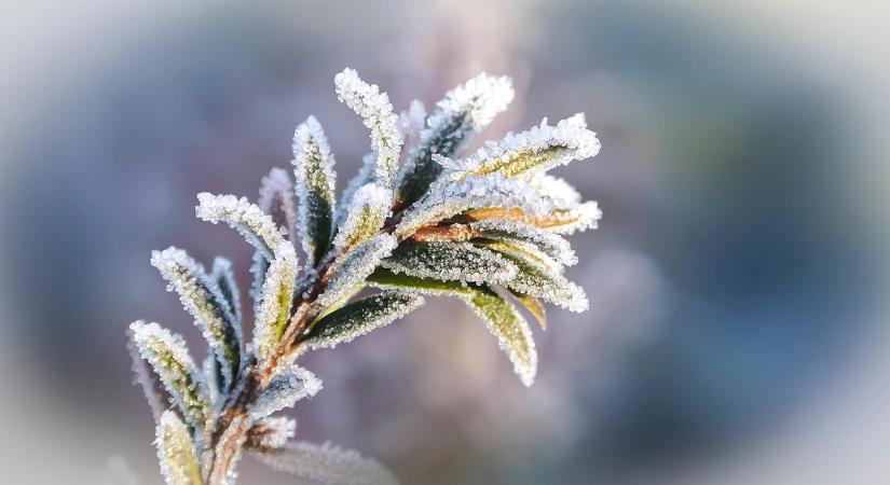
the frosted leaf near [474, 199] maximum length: 0.7 inches
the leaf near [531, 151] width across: 0.2 inches
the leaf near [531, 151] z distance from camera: 4.4 inches
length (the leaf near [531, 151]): 0.8 inches
